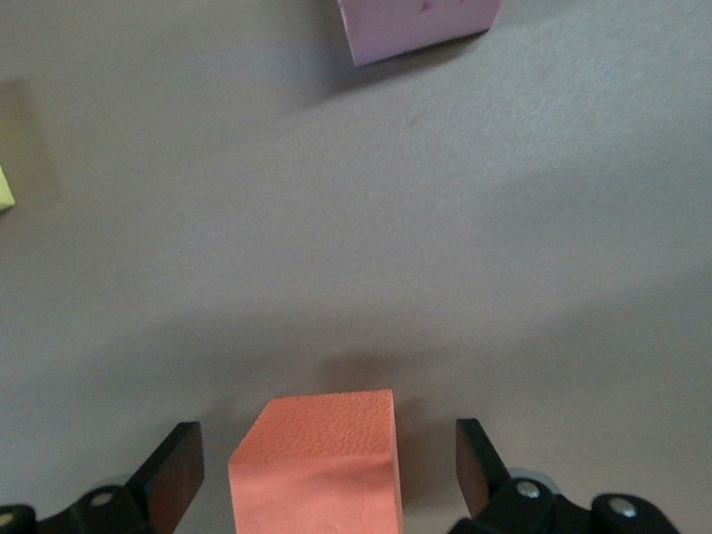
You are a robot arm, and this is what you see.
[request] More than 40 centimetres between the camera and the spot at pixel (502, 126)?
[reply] nope
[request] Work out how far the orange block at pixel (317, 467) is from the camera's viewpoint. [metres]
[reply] I'd say 0.148 metres.
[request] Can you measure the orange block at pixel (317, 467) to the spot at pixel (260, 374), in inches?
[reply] Somewhere around 3.0 inches.
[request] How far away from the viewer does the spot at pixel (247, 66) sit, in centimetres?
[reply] About 20.1 centimetres.
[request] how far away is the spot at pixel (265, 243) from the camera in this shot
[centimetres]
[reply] 20.7 centimetres, roughly.
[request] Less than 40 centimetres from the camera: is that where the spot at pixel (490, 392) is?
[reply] yep
